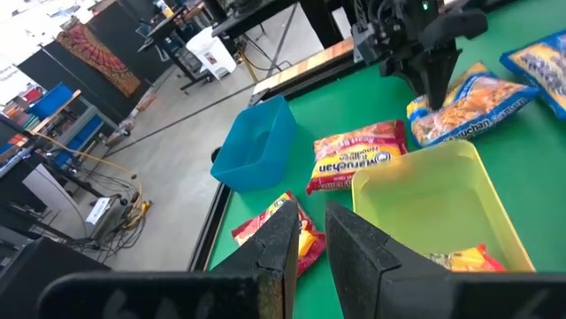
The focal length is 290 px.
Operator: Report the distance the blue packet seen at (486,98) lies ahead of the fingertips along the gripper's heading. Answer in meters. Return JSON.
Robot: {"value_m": 0.250}
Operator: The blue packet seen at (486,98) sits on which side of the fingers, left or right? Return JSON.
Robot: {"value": "right"}
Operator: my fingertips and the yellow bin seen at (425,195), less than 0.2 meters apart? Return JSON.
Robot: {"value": false}
